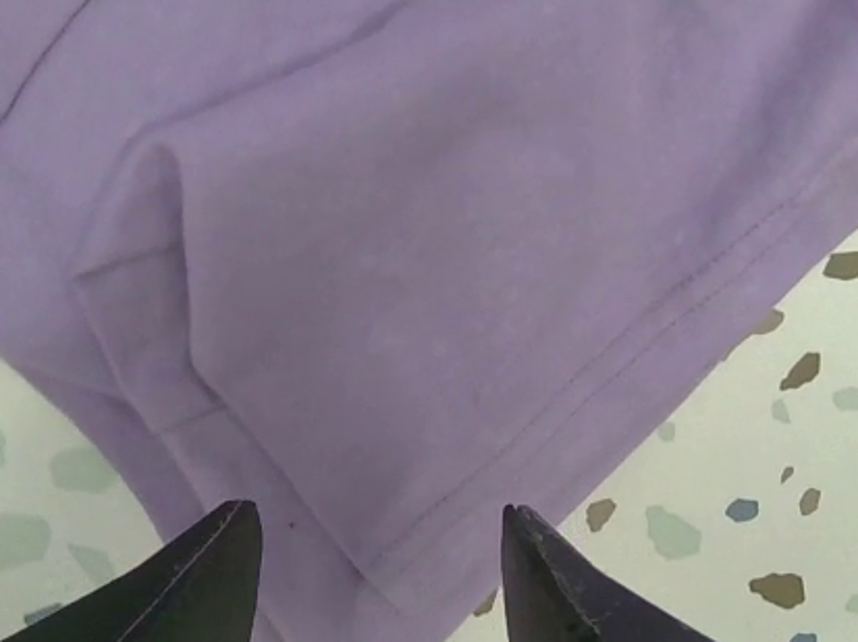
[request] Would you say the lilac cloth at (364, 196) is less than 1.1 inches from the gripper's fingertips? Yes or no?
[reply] No.
